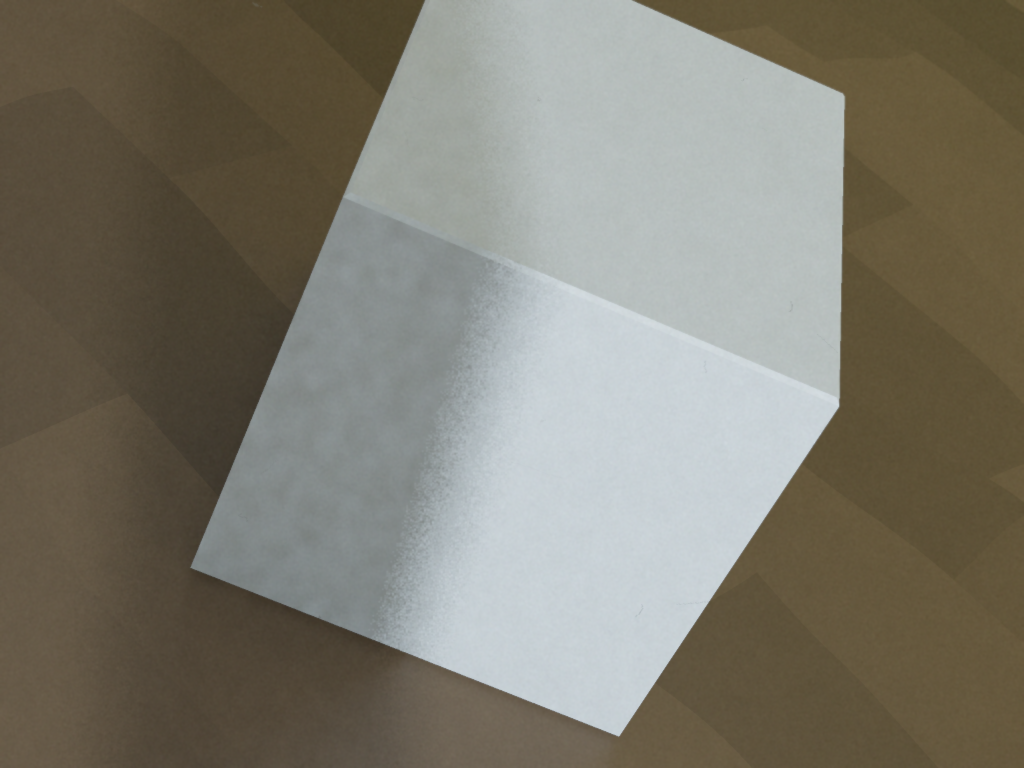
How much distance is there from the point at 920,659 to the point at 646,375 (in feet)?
0.436

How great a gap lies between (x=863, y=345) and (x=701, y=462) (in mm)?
185

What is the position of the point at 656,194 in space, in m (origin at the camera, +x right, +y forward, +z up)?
(0.025, 0.328, 0.032)

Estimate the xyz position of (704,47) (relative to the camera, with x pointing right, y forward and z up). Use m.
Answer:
(0.037, 0.376, 0.065)

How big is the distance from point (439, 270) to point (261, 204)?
145mm

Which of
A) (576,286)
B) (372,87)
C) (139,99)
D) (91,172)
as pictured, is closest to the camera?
(576,286)

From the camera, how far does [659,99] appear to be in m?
0.353

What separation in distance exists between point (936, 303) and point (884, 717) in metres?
0.162

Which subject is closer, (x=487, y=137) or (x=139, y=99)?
(x=487, y=137)

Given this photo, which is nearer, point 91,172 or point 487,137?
point 487,137

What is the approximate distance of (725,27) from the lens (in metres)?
0.592

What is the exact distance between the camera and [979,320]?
1.703 ft

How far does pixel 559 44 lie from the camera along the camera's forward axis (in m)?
0.354

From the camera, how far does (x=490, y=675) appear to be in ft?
1.148

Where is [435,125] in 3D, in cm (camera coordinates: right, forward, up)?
(-1.3, 31.7, 4.2)

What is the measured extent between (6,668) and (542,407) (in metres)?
0.097

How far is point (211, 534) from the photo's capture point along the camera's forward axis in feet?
1.113

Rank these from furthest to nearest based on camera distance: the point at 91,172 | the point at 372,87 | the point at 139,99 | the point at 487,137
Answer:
the point at 372,87 > the point at 139,99 > the point at 91,172 > the point at 487,137

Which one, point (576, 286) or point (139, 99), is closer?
point (576, 286)

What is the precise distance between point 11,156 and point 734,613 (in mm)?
181

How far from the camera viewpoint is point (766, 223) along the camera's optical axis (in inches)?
13.18

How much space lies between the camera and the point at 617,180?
1.070ft

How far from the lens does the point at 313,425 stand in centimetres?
32.1
